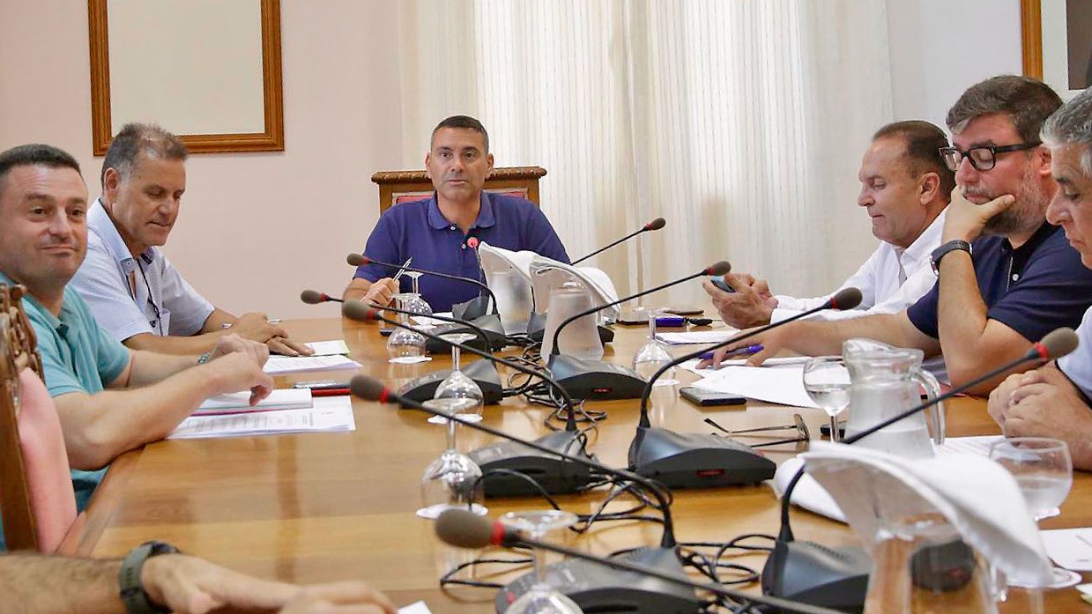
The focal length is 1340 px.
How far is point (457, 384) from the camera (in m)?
2.346
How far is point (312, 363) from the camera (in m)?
3.198
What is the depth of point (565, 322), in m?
2.801
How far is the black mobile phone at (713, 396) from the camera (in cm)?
247.7
